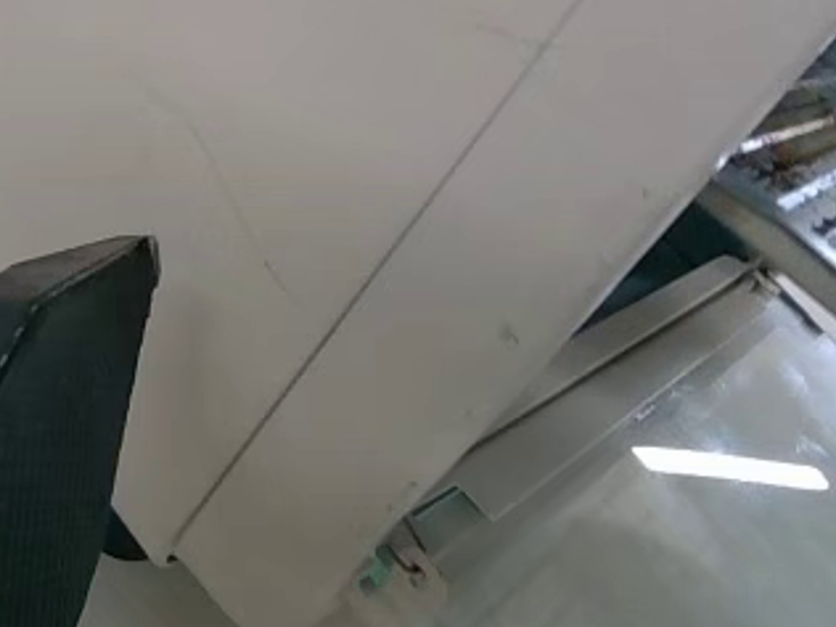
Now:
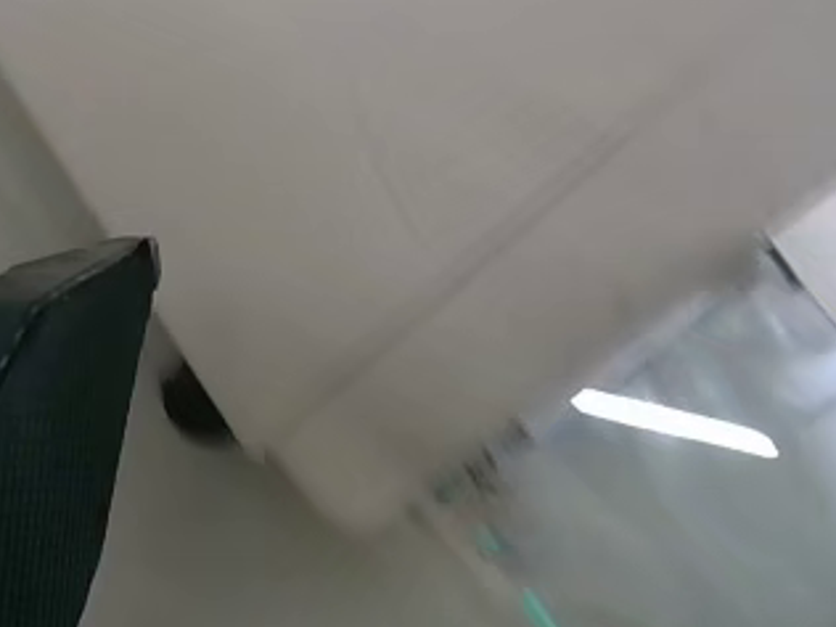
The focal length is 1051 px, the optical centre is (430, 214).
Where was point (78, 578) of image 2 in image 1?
on the gripper
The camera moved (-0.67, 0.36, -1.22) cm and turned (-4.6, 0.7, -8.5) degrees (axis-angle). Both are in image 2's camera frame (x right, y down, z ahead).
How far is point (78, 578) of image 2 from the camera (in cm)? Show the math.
In image 1: it moves with the camera, so can't triangulate
Depth ≈ 8.1 cm
